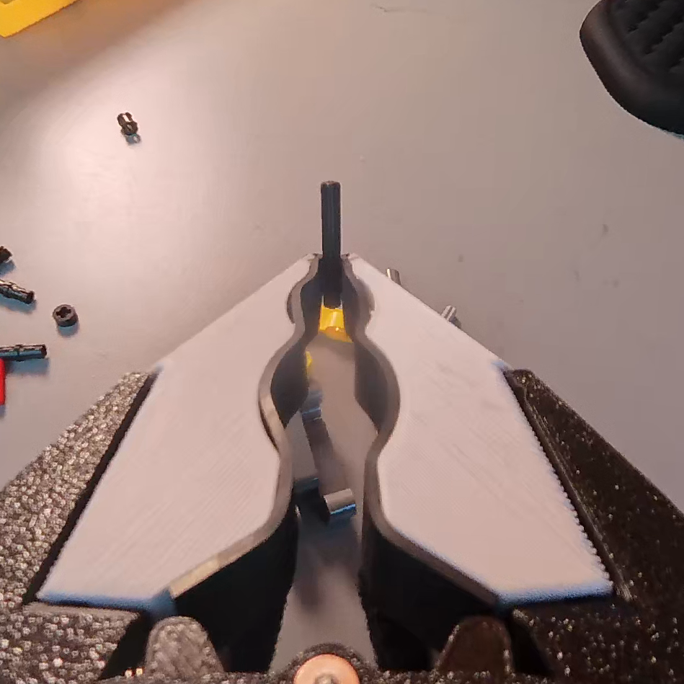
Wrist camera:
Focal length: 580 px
pixel (334, 292) observed depth = 14 centimeters.
camera depth of the black axle near (330, 231) = 14 centimeters.
Euclidean pixel (105, 519)–the black axle near (330, 231) = 9 centimeters.
pixel (105, 519) range from camera = 7 centimeters.
distance between pixel (47, 517) and pixel (571, 86) = 34 centimeters.
pixel (47, 517) depth value = 7 centimeters.
viewer distance to pixel (112, 533) = 7 centimeters.
pixel (420, 500) camera distance = 8 centimeters.
